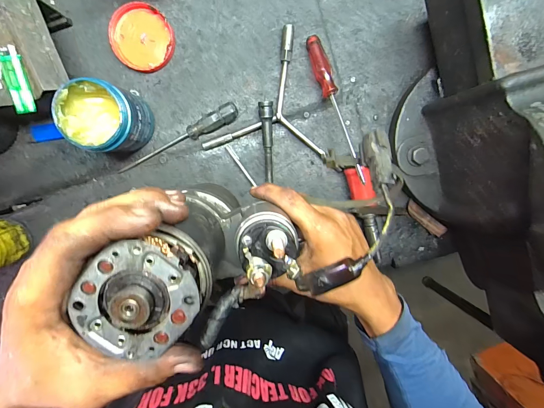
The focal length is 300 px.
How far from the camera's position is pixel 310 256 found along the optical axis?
0.276m

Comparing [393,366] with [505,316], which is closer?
[393,366]

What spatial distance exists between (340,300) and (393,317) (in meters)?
0.059

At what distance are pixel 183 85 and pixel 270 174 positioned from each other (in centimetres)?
19.6

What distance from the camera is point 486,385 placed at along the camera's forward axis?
1452 millimetres

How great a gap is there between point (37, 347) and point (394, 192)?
488mm

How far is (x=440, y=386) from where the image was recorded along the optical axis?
0.307m

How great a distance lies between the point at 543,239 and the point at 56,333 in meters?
0.378

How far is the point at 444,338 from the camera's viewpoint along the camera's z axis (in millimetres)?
1627

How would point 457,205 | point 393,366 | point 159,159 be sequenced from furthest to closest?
point 159,159
point 457,205
point 393,366

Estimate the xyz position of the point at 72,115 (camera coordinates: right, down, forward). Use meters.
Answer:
(-0.261, -0.116, 0.387)

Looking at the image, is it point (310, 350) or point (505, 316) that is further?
point (505, 316)

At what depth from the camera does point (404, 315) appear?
0.966ft

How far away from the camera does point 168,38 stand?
0.453 metres

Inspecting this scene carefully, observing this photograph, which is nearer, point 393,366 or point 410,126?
point 393,366

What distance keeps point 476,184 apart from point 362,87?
22.3 centimetres

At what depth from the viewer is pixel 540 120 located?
0.902 ft

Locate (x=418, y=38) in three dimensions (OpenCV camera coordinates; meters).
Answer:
(0.232, -0.261, 0.466)

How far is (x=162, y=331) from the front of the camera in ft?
0.553

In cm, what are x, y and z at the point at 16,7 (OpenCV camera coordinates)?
(-31.0, -23.8, 35.7)

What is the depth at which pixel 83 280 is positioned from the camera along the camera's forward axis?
0.527 ft

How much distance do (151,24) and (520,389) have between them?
1723mm

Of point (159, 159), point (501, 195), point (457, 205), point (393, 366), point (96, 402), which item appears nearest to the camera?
point (96, 402)
